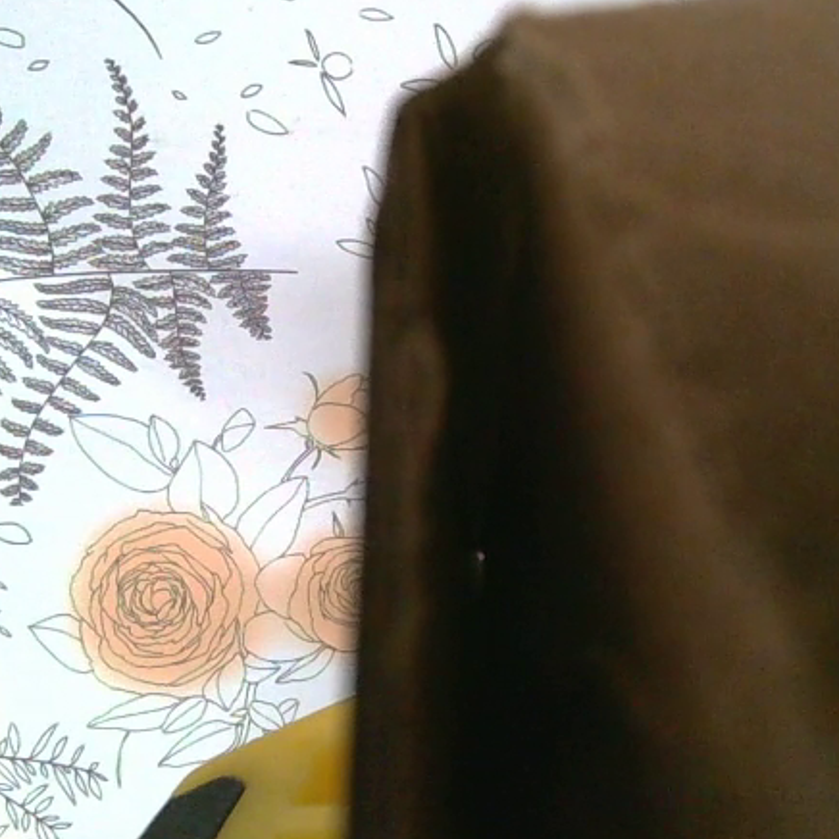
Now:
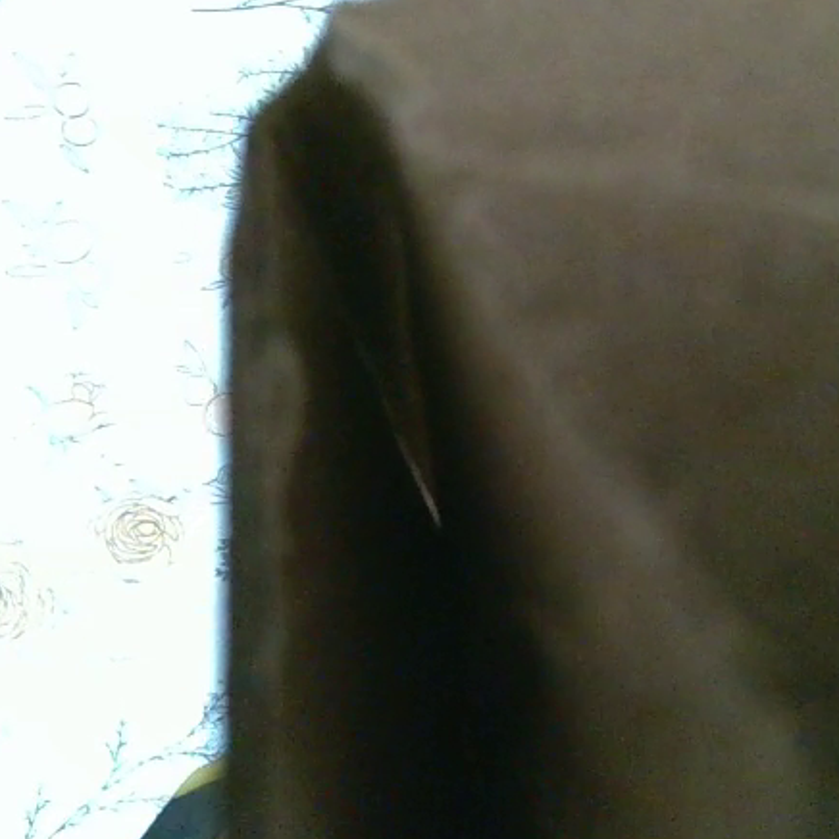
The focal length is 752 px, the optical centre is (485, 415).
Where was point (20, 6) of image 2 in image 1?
out of view
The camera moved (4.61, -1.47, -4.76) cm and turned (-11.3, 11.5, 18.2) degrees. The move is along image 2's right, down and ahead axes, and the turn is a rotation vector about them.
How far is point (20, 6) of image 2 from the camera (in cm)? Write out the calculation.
In image 1: out of view, so can't triangulate
Depth ≈ 19.1 cm
